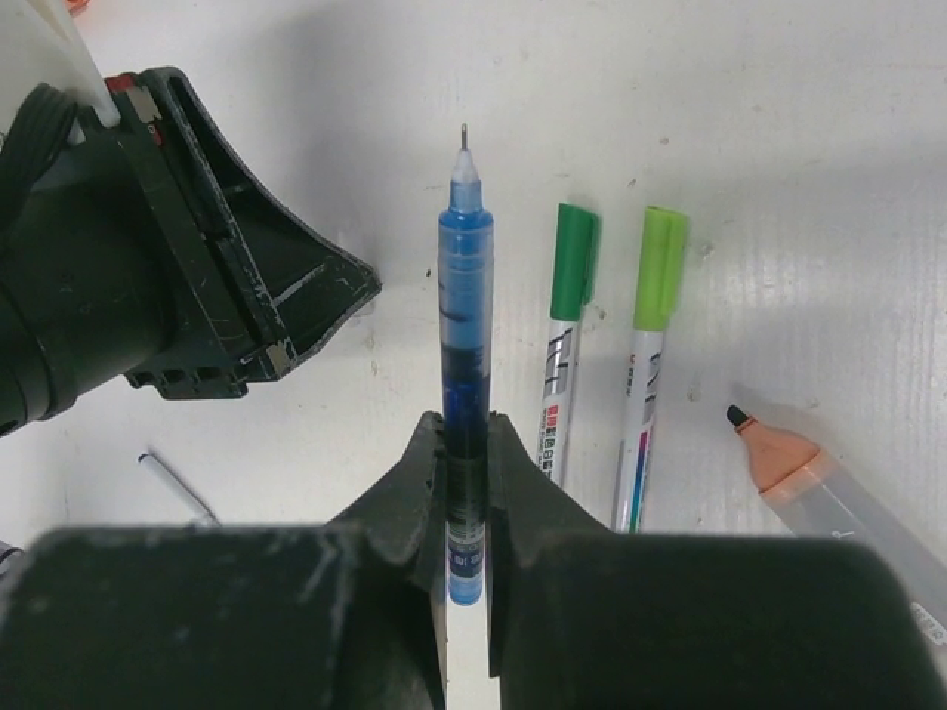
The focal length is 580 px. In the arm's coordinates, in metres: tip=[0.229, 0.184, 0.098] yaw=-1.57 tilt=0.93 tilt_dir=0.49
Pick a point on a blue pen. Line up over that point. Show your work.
Blue pen: pixel (465, 225)
Where the gripper would land: (587, 388)
Error right in the image ≈ 0.028 m (measured parallel to the ground, though from here the point appears left of the landing spot)
Error up in the image ≈ 0.044 m
Image right, in the arm's axes = (cos(yaw), sin(yaw)) = (cos(-1.57), sin(-1.57)) = (0.001, -1.000)
Image up, in the arm's axes = (-sin(yaw), cos(yaw)) = (1.000, 0.001)
Move = error right × image right + error up × image up = 0.028 × (0.001, -1.000) + 0.044 × (1.000, 0.001) = (0.044, -0.028) m
Target = tip + move = (0.229, 0.184) + (0.044, -0.028) = (0.273, 0.156) m
Length of the move = √(0.044² + (-0.028)²) = 0.052 m
Lined up already (within 0.02 m)? 0.052 ≥ 0.02, so no
